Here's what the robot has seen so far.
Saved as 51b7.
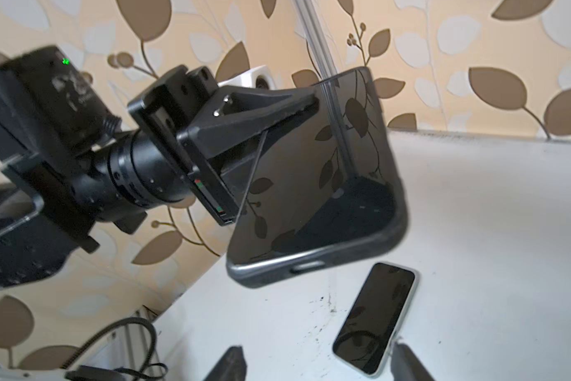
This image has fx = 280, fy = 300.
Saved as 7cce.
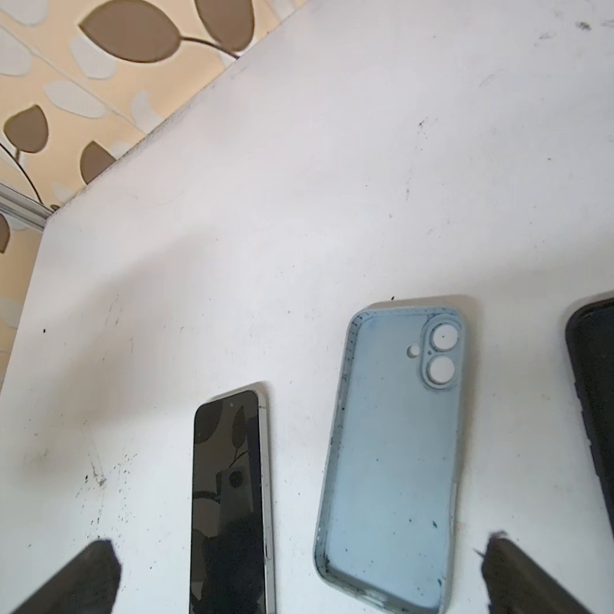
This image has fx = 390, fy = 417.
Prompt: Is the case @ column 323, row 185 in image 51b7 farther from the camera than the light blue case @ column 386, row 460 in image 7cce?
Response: no

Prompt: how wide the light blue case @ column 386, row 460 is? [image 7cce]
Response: approx. 7.6 centimeters

